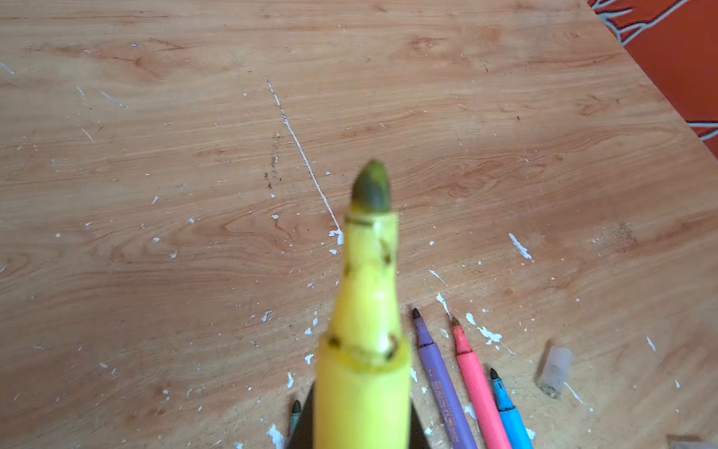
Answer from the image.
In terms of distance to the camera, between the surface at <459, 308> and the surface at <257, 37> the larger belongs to the surface at <257, 37>.
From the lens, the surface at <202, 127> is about 0.291 meters away.
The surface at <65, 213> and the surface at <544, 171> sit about 0.444 meters from each other.
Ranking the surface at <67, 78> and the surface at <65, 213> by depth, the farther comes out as the surface at <67, 78>.
